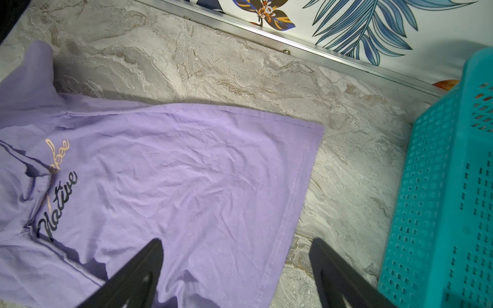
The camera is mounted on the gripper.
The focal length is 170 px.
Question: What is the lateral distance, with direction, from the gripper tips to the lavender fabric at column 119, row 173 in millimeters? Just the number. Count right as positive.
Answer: -208

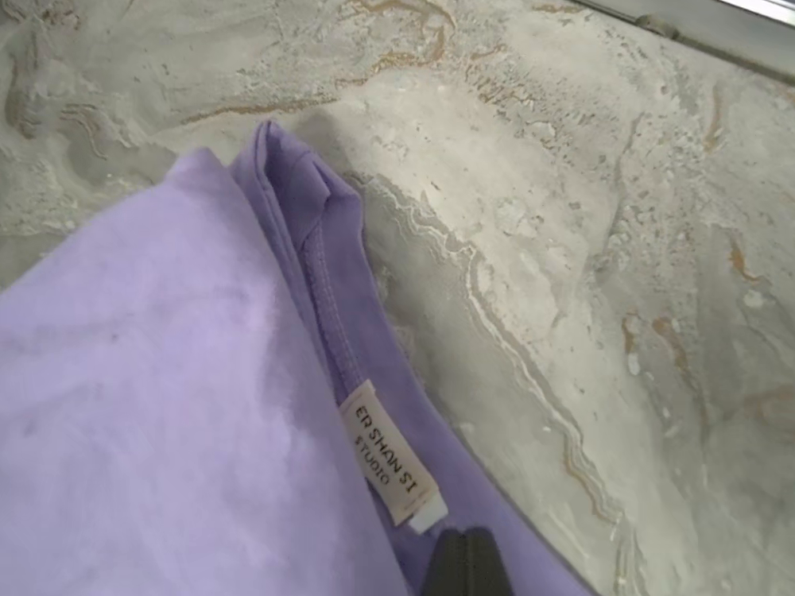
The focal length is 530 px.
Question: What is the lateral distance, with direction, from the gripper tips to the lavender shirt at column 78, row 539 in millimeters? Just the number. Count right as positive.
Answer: -102

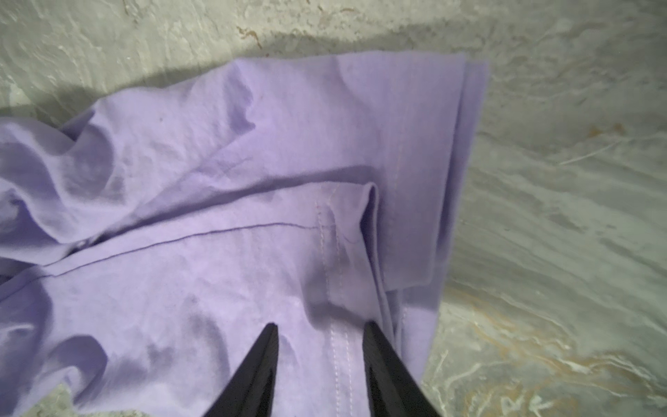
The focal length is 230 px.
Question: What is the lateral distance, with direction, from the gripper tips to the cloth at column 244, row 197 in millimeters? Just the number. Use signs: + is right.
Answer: -39

